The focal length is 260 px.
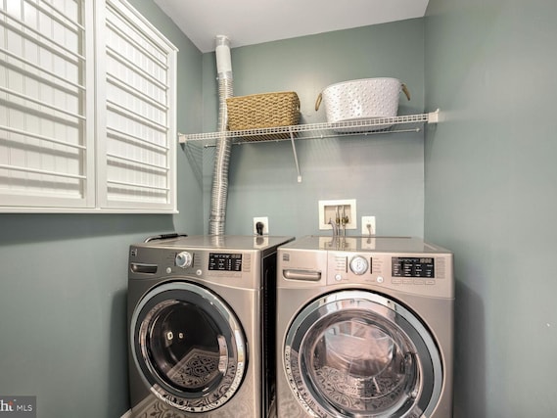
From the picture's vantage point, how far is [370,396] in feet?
3.49

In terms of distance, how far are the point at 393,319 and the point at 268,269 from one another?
56cm

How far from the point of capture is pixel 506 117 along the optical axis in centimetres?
77

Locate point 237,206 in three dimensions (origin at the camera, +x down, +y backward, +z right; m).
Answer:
(-0.02, -2.01, -0.31)

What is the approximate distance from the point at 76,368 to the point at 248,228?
1.19 metres

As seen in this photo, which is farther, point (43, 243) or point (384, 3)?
point (384, 3)

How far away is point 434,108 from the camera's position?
1500mm

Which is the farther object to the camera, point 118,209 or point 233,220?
point 233,220

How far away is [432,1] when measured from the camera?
1.49 metres

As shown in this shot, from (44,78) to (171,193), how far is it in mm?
793

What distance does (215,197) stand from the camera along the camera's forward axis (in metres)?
1.90

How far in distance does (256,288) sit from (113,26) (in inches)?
54.1

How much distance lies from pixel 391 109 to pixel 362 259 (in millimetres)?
918

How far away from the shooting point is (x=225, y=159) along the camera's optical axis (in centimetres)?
189

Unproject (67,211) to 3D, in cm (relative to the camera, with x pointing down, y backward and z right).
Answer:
(1, -103, -82)

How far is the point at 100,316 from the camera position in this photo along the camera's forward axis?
1.23m

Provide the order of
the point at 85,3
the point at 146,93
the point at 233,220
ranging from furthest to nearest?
the point at 233,220 → the point at 146,93 → the point at 85,3

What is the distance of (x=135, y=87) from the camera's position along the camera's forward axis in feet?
4.59

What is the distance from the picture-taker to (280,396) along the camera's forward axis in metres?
1.11

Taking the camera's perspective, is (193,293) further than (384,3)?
No

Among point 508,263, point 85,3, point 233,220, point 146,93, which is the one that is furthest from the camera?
point 233,220

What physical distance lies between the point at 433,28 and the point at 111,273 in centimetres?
216

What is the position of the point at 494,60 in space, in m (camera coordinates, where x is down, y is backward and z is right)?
(-0.47, -0.83, 0.69)
